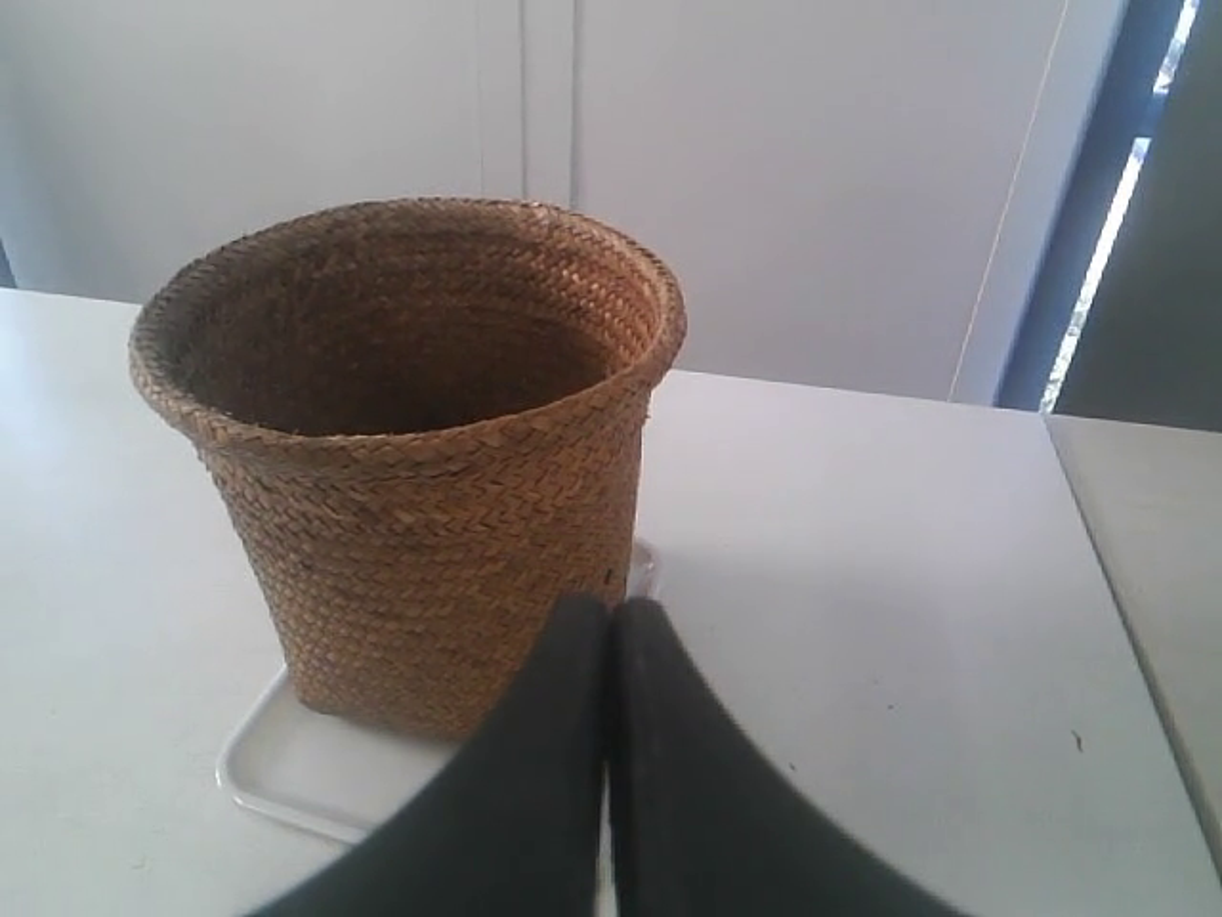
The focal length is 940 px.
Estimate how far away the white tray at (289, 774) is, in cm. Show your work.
Real span ≈ 6.4 cm
Opposite edges: (303, 829), (350, 722)
Span in the image = sqrt((350 - 303)^2 + (829 - 722)^2) = 117 px
Distance from the camera = focal length * real span / span in the image = 940 * 6.4 / 117 = 51.4 cm
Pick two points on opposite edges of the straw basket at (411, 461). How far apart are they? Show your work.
Real span ≈ 24.1 cm
Opposite edges: (242, 544), (683, 312)
Span in the image = sqrt((683 - 242)^2 + (544 - 312)^2) = 498 px
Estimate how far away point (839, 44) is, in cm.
99.4
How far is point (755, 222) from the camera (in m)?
1.121
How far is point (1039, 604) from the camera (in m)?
0.624
